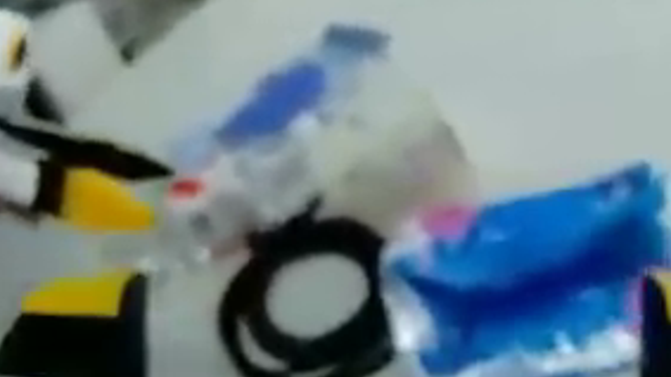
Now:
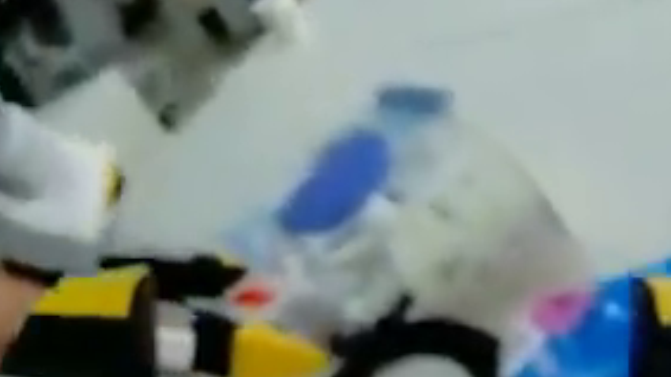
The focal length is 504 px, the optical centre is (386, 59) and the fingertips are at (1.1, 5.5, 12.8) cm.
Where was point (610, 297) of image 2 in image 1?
[494, 219]
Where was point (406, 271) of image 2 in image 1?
[319, 177]
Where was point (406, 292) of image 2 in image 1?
[317, 195]
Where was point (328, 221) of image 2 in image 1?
[260, 136]
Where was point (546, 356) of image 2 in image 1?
[429, 257]
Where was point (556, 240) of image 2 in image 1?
[450, 159]
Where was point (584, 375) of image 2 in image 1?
[461, 277]
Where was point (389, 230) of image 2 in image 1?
[311, 144]
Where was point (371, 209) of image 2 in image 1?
[299, 127]
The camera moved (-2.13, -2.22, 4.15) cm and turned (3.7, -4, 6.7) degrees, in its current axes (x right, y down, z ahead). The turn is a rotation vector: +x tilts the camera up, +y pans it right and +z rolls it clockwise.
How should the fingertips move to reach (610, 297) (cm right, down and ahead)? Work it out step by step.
Match in image 1: (494, 219)
Lens distortion: too large to triangulate
Estimated depth ≈ 19.6 cm
Right of the camera ≈ 10.3 cm
Down from the camera ≈ 10.9 cm
Offset = (right, down, depth) - fingertips = (10.3, 10.9, 19.6) - (1.1, 5.5, 12.8) = (9.2, 5.4, 6.8) cm
Would the fingertips close on that exact spot? no
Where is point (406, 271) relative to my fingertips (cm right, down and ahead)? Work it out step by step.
Match in image 1: (319, 177)
Lens distortion: too large to triangulate
Estimated depth ≈ 23.4 cm
Right of the camera ≈ 1.0 cm
Down from the camera ≈ 10.5 cm
Offset = (right, down, depth) - fingertips = (1.0, 10.5, 23.4) - (1.1, 5.5, 12.8) = (-0.1, 5.0, 10.6) cm
Would the fingertips close on that exact spot? no
